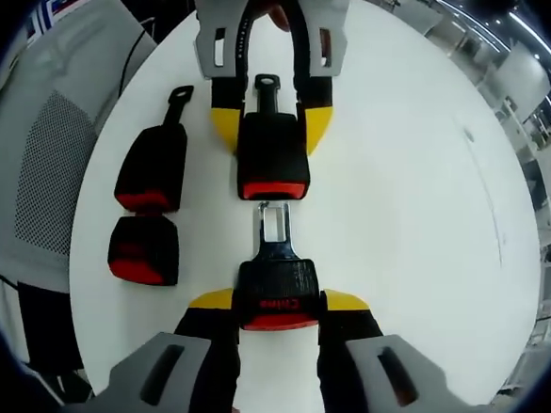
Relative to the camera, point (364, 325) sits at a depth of 6.9 cm.
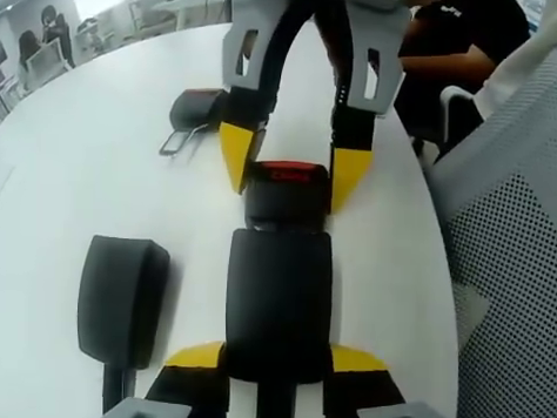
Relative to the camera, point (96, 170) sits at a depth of 18.9 cm.
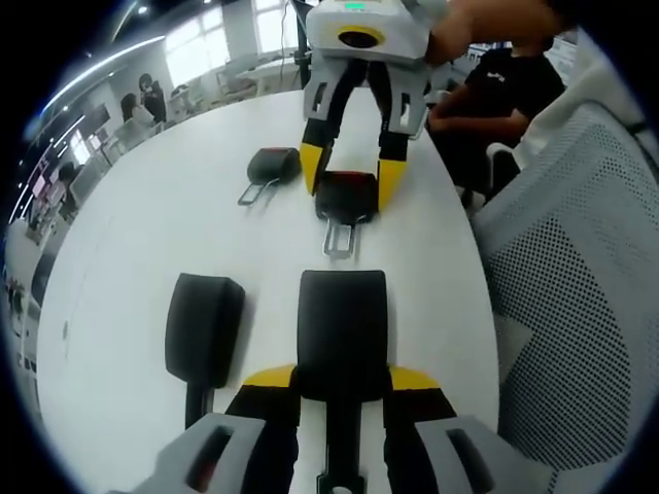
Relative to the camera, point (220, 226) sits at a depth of 18.8 cm.
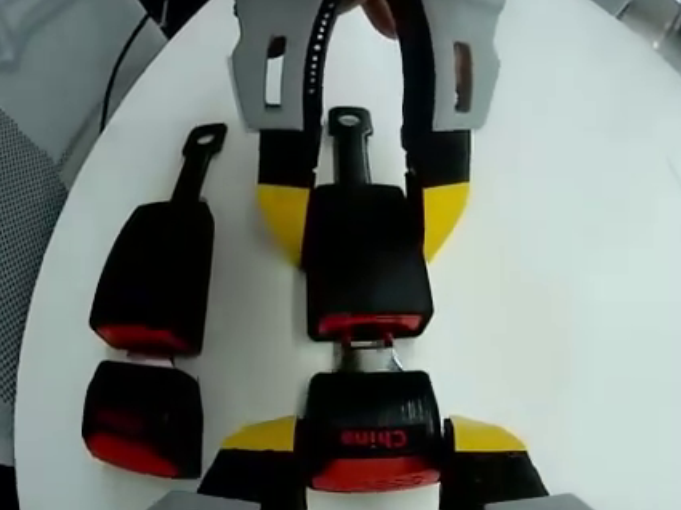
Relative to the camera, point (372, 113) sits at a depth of 22.5 cm.
